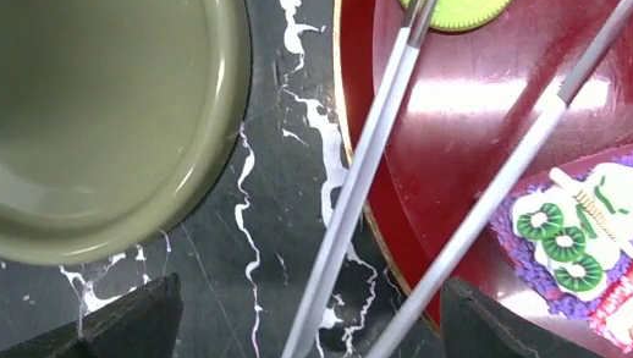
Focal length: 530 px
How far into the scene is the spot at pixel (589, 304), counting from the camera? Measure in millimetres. 154
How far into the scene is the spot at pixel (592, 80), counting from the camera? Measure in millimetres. 184
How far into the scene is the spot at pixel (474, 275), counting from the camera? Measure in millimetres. 193
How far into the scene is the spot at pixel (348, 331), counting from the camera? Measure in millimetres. 208
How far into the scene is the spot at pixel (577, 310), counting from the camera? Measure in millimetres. 155
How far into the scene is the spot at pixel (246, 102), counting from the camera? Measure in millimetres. 209
